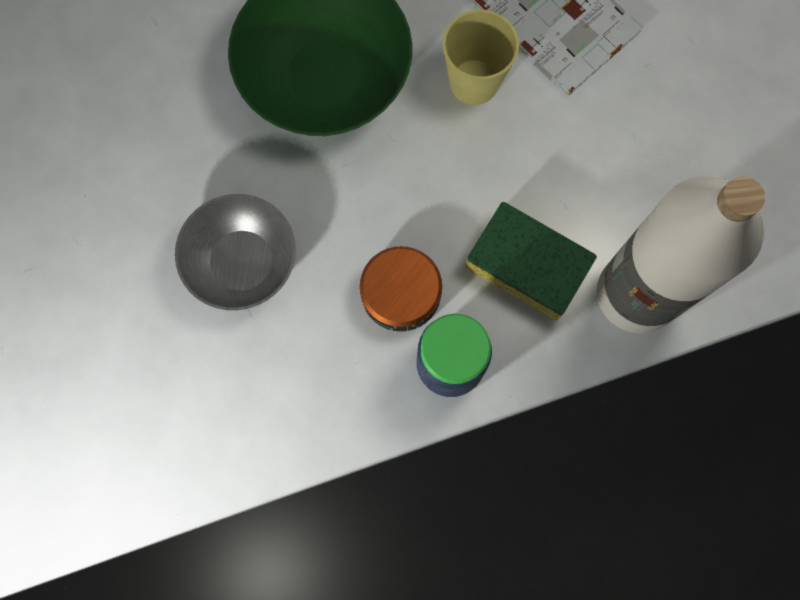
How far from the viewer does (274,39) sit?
1.027 m

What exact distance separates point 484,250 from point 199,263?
29.9 cm

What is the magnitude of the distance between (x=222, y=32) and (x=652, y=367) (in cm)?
92.3

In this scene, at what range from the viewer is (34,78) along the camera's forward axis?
3.390 feet

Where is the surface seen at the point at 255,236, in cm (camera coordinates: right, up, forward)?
(-15.4, 6.8, 98.8)

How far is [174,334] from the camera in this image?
969 millimetres

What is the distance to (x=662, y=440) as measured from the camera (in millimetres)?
1547

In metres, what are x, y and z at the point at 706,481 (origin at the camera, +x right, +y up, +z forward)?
(0.508, -0.301, 1.532)

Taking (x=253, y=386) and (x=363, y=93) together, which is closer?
(x=253, y=386)

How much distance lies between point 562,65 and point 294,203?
1.095 feet

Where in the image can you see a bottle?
(683,252)

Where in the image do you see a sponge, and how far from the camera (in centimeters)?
(530,261), 95.0 centimeters

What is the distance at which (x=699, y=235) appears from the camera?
715mm

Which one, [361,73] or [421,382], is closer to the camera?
[421,382]

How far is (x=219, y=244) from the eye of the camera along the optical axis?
38.82 inches

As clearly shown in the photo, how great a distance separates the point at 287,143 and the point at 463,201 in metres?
0.204

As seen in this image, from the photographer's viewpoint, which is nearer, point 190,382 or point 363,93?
point 190,382

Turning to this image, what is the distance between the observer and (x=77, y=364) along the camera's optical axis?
3.156 ft

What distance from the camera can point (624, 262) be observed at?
856 mm
